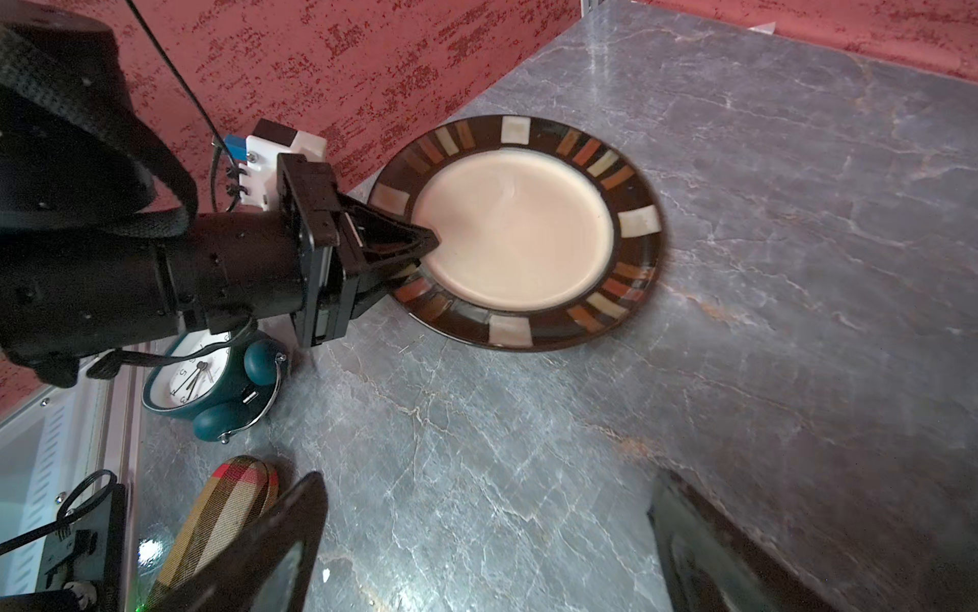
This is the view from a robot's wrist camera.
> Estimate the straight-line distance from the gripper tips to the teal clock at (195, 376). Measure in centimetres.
30.5
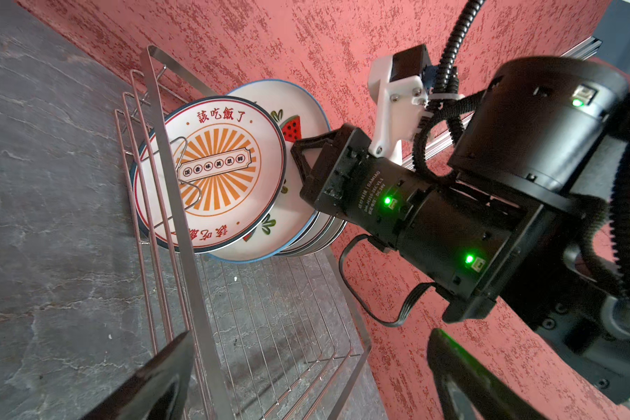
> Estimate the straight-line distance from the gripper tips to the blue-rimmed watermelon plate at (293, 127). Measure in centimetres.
23.4
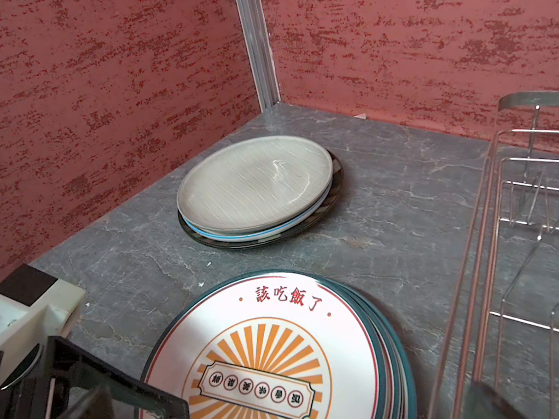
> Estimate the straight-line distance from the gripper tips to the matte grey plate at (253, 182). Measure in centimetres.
40.3
